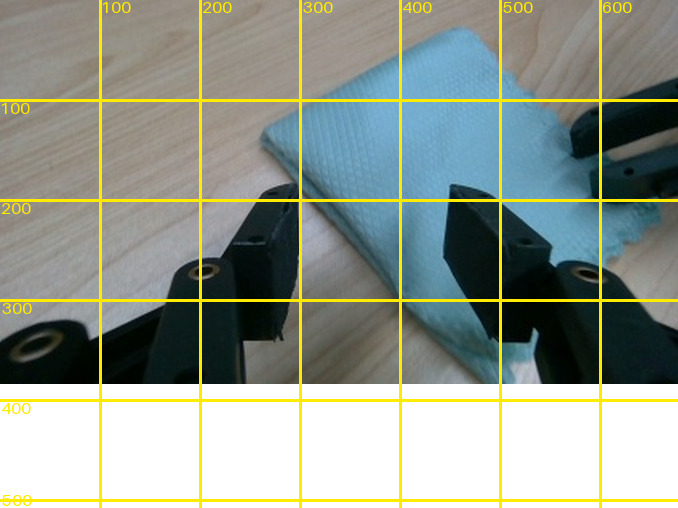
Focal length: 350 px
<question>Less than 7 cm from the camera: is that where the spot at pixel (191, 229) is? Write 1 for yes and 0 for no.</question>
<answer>0</answer>
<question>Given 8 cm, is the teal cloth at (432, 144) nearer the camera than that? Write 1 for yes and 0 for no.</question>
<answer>0</answer>
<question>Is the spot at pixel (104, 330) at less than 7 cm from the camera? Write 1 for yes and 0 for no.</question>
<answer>0</answer>
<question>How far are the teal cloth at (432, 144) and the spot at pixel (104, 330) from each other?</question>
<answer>Straight line: 13.7 cm.</answer>
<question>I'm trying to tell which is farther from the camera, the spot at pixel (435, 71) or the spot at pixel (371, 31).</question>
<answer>My answer is the spot at pixel (371, 31).</answer>
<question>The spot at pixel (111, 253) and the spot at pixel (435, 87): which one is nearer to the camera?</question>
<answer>I'd say the spot at pixel (111, 253).</answer>
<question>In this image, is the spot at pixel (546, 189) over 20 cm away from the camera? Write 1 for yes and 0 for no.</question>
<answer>0</answer>
